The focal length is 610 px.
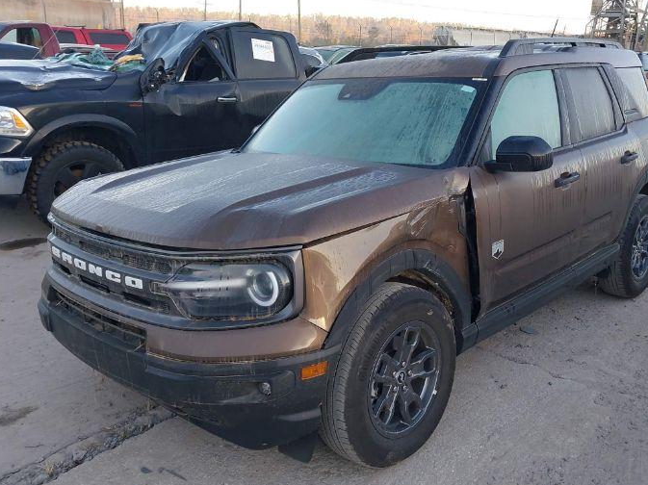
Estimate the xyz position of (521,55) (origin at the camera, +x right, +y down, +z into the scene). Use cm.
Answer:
(115, -109, 348)

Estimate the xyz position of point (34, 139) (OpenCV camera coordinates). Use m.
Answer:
(-2.60, -0.93, 5.61)

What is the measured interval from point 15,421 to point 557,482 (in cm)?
267

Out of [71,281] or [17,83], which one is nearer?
[71,281]

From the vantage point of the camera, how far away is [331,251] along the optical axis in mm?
2407

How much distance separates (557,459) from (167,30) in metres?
6.12

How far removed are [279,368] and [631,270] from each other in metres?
3.45

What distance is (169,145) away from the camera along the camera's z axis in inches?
256

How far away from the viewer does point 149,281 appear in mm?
2431

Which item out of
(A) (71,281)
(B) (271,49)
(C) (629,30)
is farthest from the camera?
(C) (629,30)

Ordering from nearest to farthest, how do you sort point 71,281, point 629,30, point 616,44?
point 71,281 < point 616,44 < point 629,30

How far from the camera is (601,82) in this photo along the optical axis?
4.23 metres

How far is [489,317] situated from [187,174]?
5.81 feet

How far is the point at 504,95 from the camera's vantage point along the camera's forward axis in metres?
3.32

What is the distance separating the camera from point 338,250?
7.96 feet

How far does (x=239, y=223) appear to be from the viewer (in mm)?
2378

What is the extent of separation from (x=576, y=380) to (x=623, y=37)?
1954 inches

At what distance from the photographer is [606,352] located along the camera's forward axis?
397 centimetres

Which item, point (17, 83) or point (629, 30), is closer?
point (17, 83)

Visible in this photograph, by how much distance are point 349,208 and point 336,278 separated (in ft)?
1.00

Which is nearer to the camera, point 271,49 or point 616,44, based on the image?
point 616,44

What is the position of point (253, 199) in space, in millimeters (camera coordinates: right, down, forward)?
(-296, -181, 2600)

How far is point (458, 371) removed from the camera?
3.74 meters
